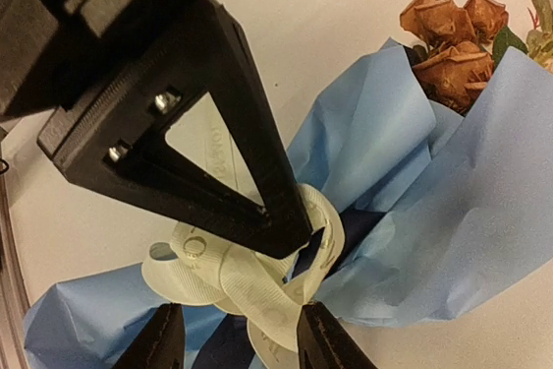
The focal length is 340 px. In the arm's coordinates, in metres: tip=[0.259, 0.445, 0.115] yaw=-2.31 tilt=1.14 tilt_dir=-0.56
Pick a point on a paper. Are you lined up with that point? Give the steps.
Paper: pixel (482, 208)
Spot straight below the gripper: (270, 326)
Offset right in the picture ≈ 0.090 m
Offset up in the picture ≈ 0.032 m
Picture right, in the arm's axes = (cos(yaw), sin(yaw)) = (cos(-2.31), sin(-2.31)) = (-0.674, -0.739)
Picture up, in the arm's axes = (-sin(yaw), cos(yaw)) = (0.739, -0.674)
Move = offset right × picture right + offset up × picture up = 0.090 × (-0.674, -0.739) + 0.032 × (0.739, -0.674) = (-0.037, -0.088) m
New position = tip + move = (0.259, 0.445) + (-0.037, -0.088) = (0.222, 0.357) m
Distance to move = √((-0.037)² + (-0.088)²) = 0.095 m
Lined up (within 0.02 m)? 0.095 ≥ 0.02, so no
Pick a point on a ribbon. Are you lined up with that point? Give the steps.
Ribbon: pixel (228, 280)
Spot straight below the gripper: (270, 326)
Offset right in the picture ≈ -0.012 m
Offset up in the picture ≈ 0.016 m
Picture right, in the arm's axes = (cos(yaw), sin(yaw)) = (cos(-2.31), sin(-2.31)) = (-0.674, -0.739)
Picture up, in the arm's axes = (-sin(yaw), cos(yaw)) = (0.739, -0.674)
Move = offset right × picture right + offset up × picture up = -0.012 × (-0.674, -0.739) + 0.016 × (0.739, -0.674) = (0.020, -0.002) m
New position = tip + move = (0.259, 0.445) + (0.020, -0.002) = (0.279, 0.443) m
Distance to move = √(0.020² + (-0.002)²) = 0.02010 m
Lined up (within 0.02 m)? 0.02010 ≥ 0.02, so no
